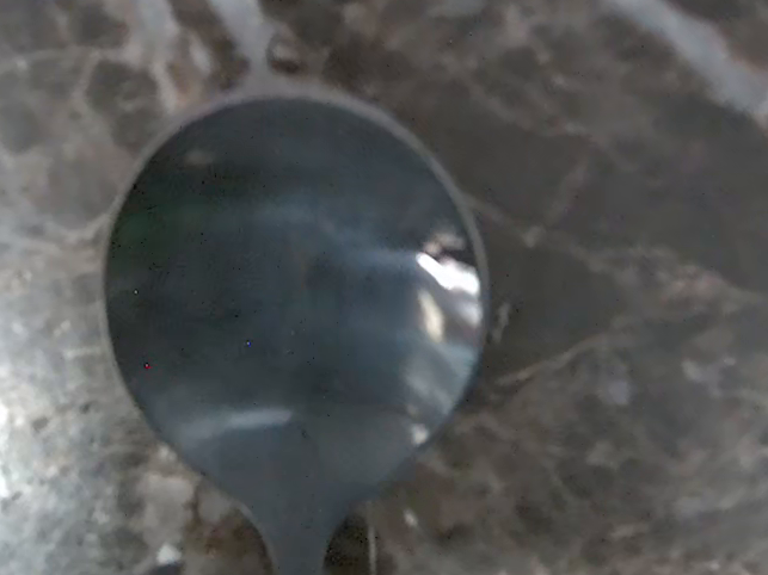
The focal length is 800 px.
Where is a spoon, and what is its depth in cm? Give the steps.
Pixel: (296, 251)
Opposite edges: (181, 456), (485, 298)
Apparent size = sqrt((485 - 181)**2 + (456 - 298)**2) = 343 px
Physical size ~ 3.4 cm
Depth = focal length * physical size / apparent size = 800 * 3.4 / 343 = 7.9 cm
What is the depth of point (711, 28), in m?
0.075
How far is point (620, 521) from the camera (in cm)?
9.2
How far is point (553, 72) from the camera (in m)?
0.076
